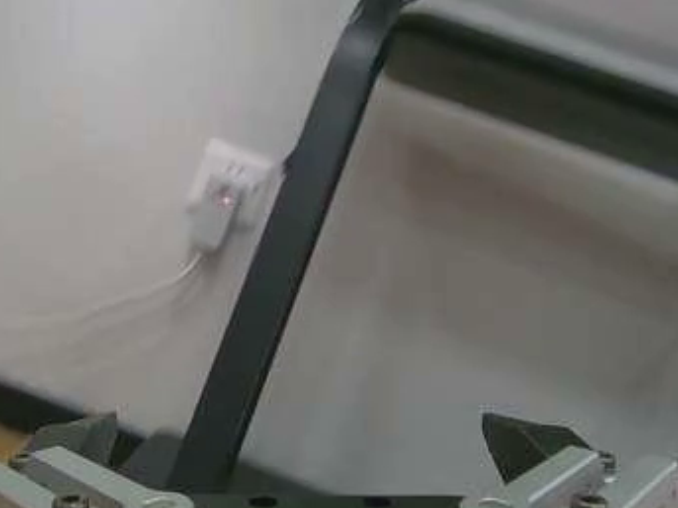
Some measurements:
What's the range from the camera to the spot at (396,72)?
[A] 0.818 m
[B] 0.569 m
[A] 0.818 m
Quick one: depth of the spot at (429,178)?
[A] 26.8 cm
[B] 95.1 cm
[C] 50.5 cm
[B] 95.1 cm
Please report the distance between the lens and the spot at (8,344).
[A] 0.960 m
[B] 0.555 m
[A] 0.960 m
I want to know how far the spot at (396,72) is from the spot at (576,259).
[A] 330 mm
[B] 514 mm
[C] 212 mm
[A] 330 mm
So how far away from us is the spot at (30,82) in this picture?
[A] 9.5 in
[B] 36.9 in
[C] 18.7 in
[B] 36.9 in
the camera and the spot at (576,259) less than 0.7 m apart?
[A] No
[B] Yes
[A] No
